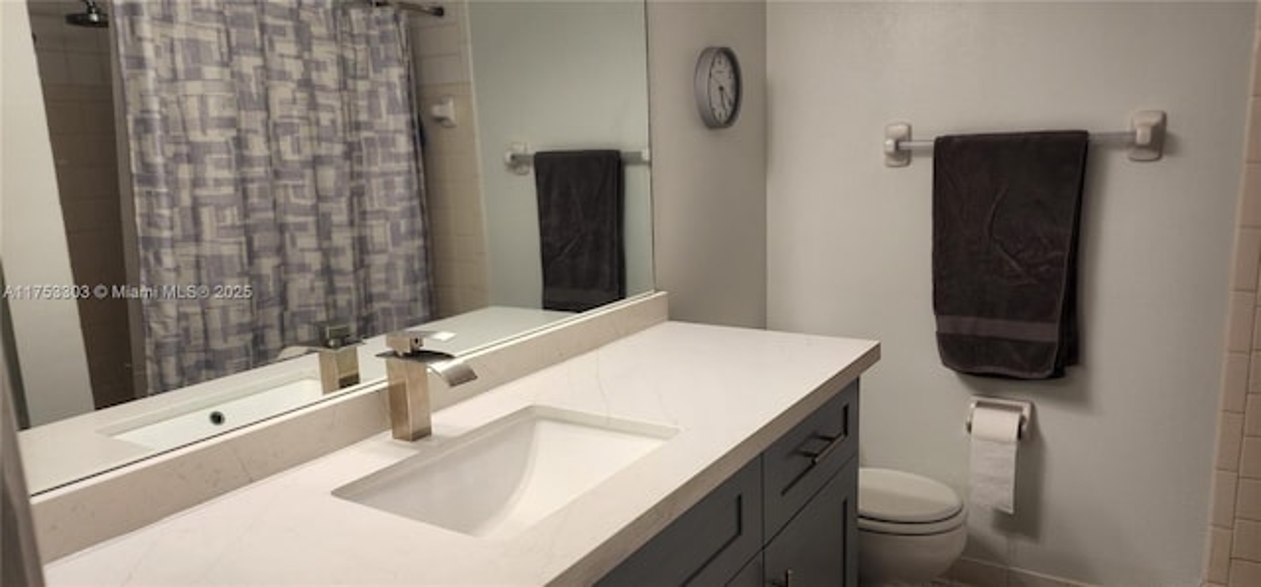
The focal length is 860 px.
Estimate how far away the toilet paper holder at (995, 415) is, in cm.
241.0
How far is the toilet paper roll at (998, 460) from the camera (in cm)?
239.6
